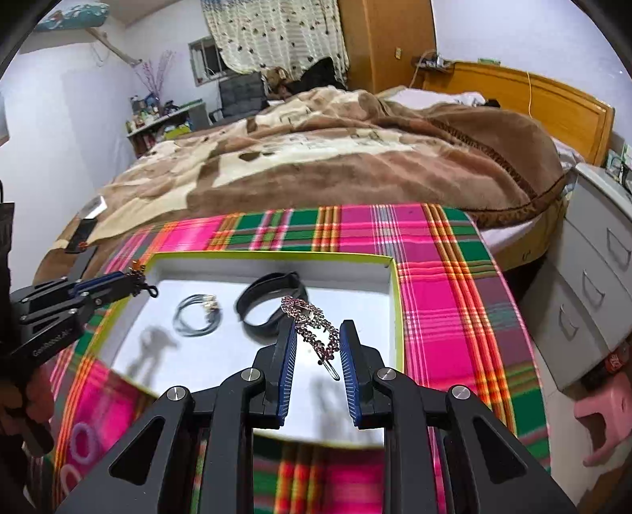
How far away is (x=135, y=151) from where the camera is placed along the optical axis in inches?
70.54

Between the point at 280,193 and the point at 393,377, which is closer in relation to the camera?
the point at 393,377

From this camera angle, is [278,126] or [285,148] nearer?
[285,148]

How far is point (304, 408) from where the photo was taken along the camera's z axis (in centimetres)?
15.0

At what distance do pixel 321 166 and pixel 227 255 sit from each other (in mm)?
423

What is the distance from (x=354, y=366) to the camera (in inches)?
3.11

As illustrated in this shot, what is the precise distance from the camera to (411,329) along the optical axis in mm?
189

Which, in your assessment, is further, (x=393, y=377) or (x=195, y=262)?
(x=195, y=262)

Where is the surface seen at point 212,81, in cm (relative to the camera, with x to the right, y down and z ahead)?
(-105.4, -181.2, 188.3)

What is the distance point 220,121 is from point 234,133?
49.26 inches

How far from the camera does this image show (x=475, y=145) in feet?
1.868

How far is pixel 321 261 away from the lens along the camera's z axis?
0.224m

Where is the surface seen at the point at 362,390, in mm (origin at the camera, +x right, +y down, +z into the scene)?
(14, 41, 67)

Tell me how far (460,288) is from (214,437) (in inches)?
9.25

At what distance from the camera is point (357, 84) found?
1779 millimetres

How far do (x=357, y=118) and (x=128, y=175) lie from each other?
1058 millimetres

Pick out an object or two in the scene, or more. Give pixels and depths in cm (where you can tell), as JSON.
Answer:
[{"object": "sparkly pink hair clip", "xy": [308, 315], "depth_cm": 14.0}, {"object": "tray", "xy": [278, 255], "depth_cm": 23.1}, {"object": "black band", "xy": [270, 305]}, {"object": "grey coiled ring", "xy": [196, 317]}]

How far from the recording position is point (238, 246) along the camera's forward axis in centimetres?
29.9
